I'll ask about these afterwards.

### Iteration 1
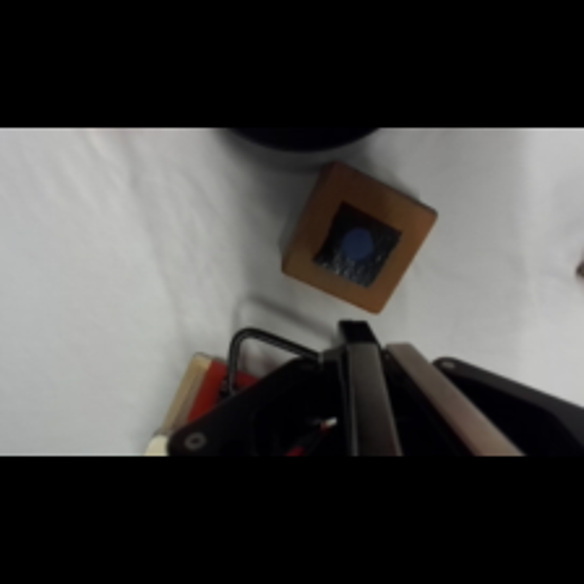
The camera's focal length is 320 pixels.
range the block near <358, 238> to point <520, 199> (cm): 14.9

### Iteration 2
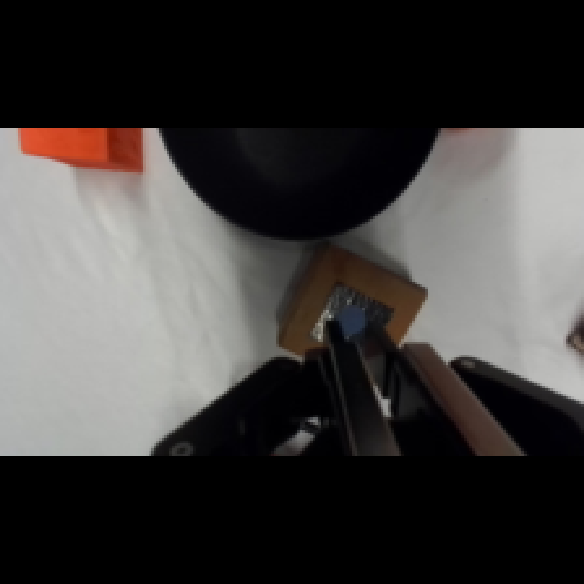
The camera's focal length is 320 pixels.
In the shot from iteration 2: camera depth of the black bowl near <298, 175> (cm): 25.4
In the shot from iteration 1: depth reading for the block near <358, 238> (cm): 23.5
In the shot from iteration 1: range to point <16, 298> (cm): 28.7
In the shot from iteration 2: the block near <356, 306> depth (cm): 24.2
